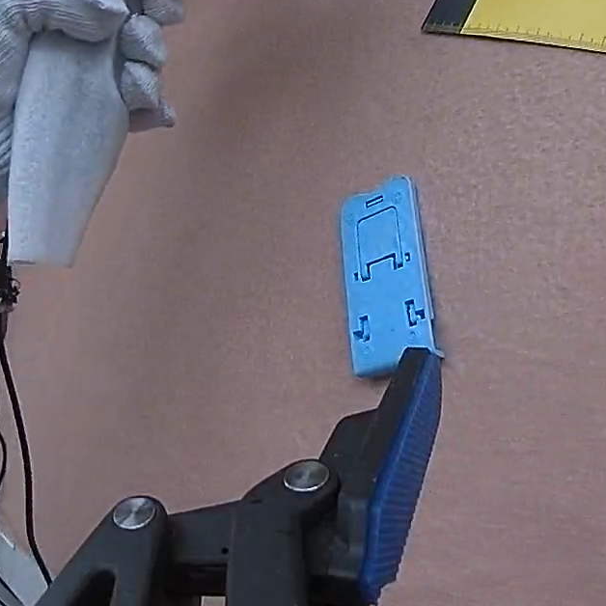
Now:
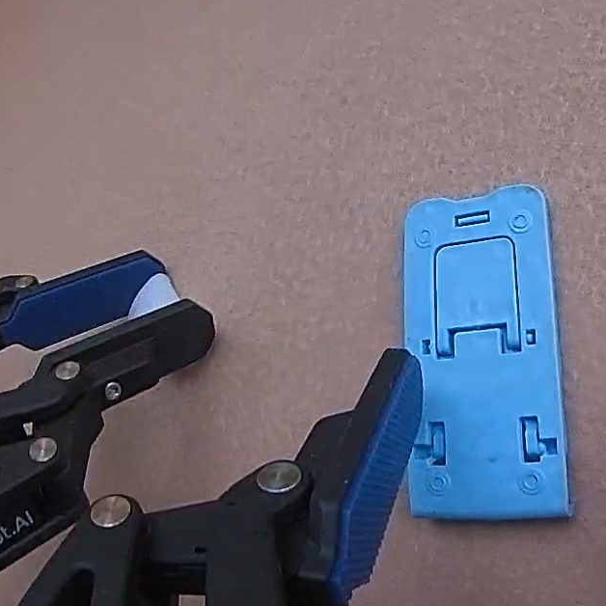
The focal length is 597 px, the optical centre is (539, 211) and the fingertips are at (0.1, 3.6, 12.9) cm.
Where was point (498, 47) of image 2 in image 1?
[384, 102]
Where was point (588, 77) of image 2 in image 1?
[433, 108]
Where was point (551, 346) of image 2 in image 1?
[419, 261]
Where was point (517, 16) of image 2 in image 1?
[393, 80]
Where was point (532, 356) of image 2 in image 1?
[409, 268]
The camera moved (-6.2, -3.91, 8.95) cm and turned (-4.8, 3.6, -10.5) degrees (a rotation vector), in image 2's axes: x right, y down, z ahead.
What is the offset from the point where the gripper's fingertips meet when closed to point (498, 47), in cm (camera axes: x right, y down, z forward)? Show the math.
In image 1: (384, 102)
Lens distortion: small
Corrected for the turn = (384, 102) rotated by (4.8, -3.6, 10.5) degrees = (368, 16)
Shift in x = 368 − 498 = -130 px
Pixels from centre = 368 − 539 = -171 px
Depth = (focal length × move right − pixels from centre × move ahead) / shift = (597 × (-6.2) − (-171) × 8.95) / (-130) = (-3701.4 − (-1530.45)) / (-130) = -2170.95 / (-130) = 16.7 cm
Right of the camera = (x − centre x) × depth / focal length = (498 − 539) × 16.7 / 597 = -1.1 cm
Down from the camera = (y − centre y) × depth / focal length = (47 − 211) × 16.7 / 597 = -4.6 cm
From the fingertips = (right, down, depth) − fingertips = (-1.1, -4.6, 16.7) − (0.1, 3.6, 12.9) = (-1.2, -8.2, 3.8) cm
Would closing now pinch that exact spot? no
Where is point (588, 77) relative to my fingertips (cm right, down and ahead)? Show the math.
In image 1: (433, 108)
Lens distortion: small
Corrected for the turn = (433, 108) rotated by (4.8, -3.6, 10.5) degrees = (418, 32)
Shift in x = 418 − 588 = -170 px
Pixels from centre = 418 − 539 = -121 px
Depth = (focal length × move right − pixels from centre × move ahead) / shift = (597 × (-6.2) − (-121) × 8.95) / (-170) = (-3701.4 − (-1082.95)) / (-170) = -2618.45 / (-170) = 15.4 cm
Right of the camera = (x − centre x) × depth / focal length = (588 − 539) × 15.4 / 597 = 1.3 cm
Down from the camera = (y − centre y) × depth / focal length = (77 − 211) × 15.4 / 597 = -3.5 cm
From the fingertips = (right, down, depth) − fingertips = (1.3, -3.5, 15.4) − (0.1, 3.6, 12.9) = (1.2, -7.1, 2.5) cm
Would closing now pinch that exact spot? no
